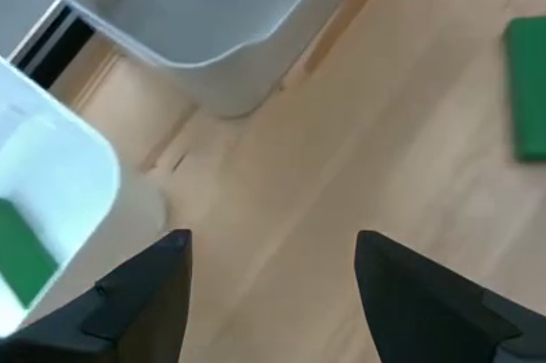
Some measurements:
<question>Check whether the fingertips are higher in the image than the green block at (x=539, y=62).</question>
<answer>No.</answer>
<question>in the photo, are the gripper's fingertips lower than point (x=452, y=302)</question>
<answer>No.</answer>
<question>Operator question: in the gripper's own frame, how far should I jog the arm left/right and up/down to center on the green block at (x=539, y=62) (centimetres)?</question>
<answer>The gripper should go 14 centimetres right and 3 centimetres up.</answer>
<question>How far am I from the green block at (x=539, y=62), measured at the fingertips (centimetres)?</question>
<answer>Close to 19 centimetres.</answer>
